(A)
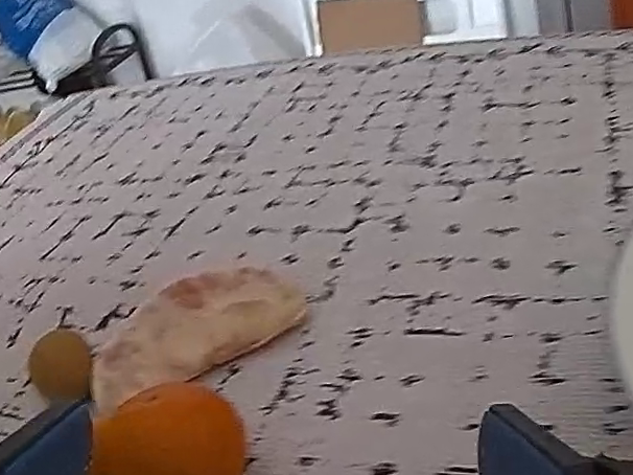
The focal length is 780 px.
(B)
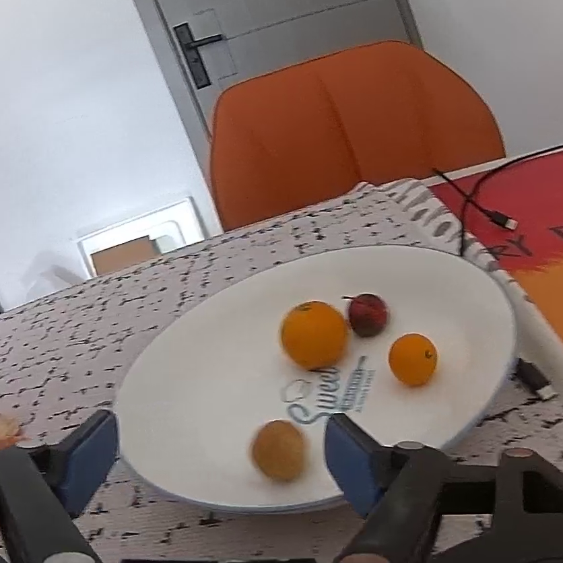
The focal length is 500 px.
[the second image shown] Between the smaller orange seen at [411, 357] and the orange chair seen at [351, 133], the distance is 0.644 m.
